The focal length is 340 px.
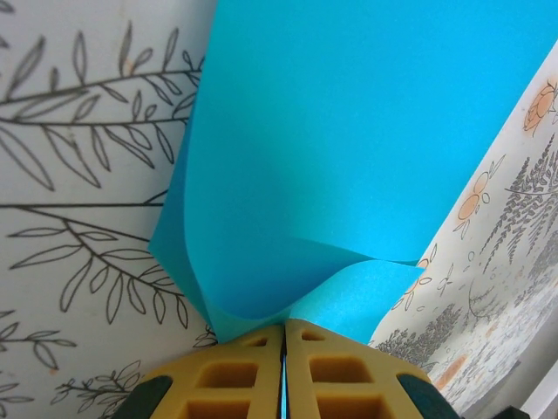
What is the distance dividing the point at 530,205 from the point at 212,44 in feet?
0.637

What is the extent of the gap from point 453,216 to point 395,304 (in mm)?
40

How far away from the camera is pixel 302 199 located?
73 mm

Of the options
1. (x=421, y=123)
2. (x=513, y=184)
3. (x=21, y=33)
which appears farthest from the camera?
(x=513, y=184)

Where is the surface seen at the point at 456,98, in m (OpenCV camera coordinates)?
(0.047, -0.029, 0.089)

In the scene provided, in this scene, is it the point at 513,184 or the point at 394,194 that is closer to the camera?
the point at 394,194

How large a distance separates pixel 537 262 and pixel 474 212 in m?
0.181

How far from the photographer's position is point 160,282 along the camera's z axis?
62 mm

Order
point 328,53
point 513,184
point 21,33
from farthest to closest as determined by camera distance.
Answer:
point 513,184 → point 328,53 → point 21,33

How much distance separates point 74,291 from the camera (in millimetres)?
53

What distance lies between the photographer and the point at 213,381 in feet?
0.233

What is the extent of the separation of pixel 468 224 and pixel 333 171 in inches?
3.67

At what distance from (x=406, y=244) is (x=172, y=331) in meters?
0.076

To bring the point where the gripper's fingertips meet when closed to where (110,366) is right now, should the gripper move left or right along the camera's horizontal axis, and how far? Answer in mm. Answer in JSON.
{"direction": "left", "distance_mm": 33}

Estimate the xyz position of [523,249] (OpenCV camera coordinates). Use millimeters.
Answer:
(157, 25, 215)

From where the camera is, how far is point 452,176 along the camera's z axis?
108 millimetres

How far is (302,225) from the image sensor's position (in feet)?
0.251

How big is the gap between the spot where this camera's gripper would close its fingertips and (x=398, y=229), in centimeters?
4.6

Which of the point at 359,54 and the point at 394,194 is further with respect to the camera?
the point at 394,194

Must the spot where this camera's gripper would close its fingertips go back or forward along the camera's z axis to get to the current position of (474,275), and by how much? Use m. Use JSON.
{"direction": "forward", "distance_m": 0.085}

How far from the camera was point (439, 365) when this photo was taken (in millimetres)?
229

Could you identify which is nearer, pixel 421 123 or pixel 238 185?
pixel 238 185

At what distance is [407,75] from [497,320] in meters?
0.280

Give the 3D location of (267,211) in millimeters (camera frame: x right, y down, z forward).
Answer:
(-2, 0, 68)

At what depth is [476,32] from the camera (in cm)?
8.1

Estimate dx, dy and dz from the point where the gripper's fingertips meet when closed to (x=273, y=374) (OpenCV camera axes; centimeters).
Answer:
(-0.2, -0.4, -3.0)

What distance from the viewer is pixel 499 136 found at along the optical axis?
11.7 centimetres
